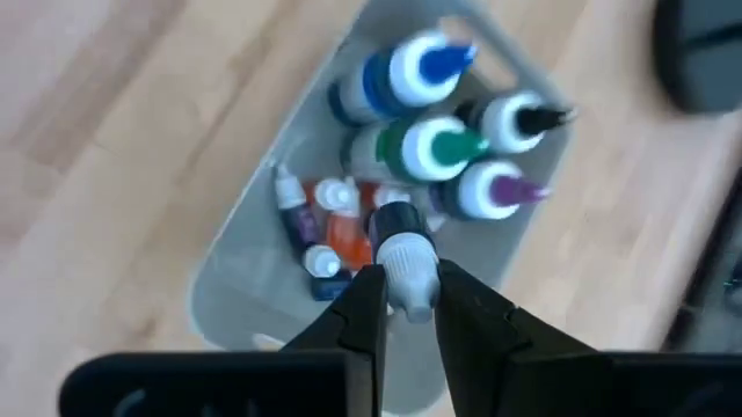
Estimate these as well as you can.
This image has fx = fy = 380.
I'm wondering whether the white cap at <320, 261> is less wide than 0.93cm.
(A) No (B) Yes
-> (A) No
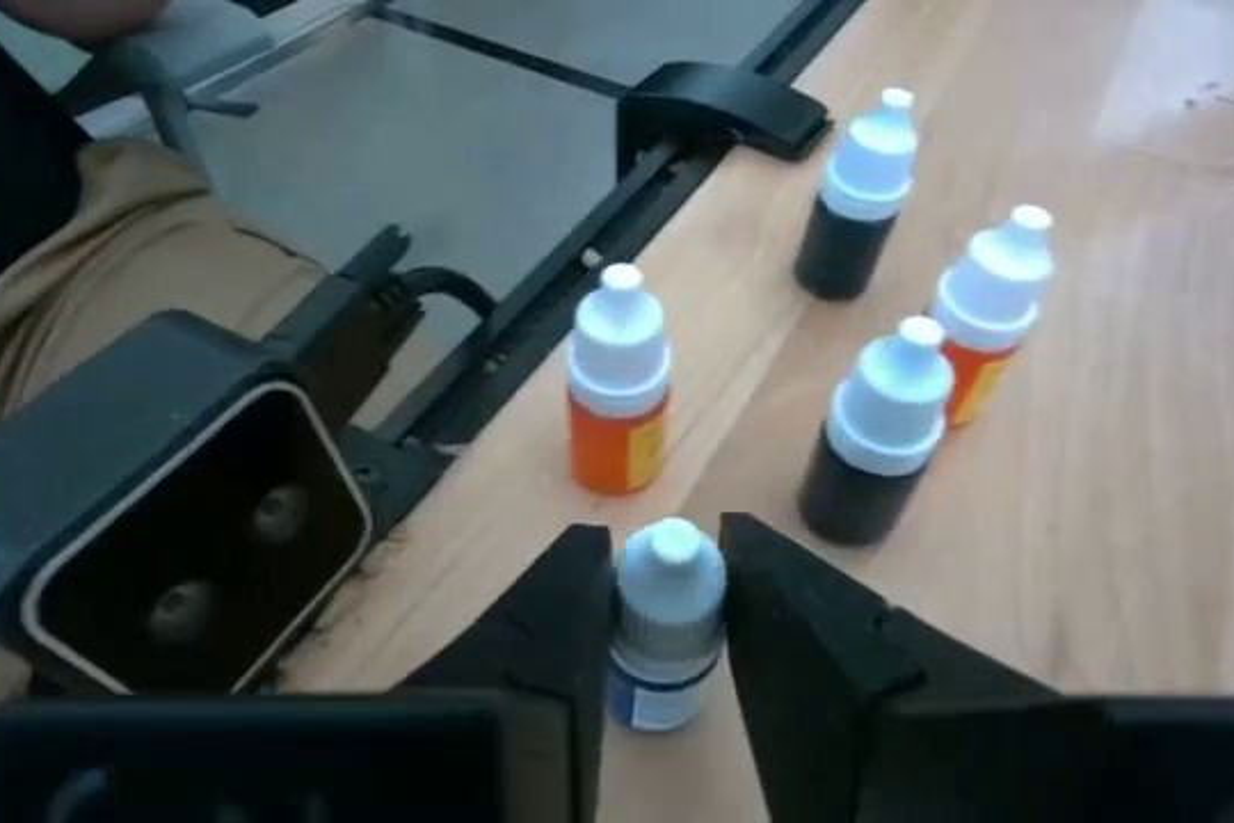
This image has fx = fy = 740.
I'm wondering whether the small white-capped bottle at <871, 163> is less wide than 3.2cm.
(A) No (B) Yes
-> (B) Yes
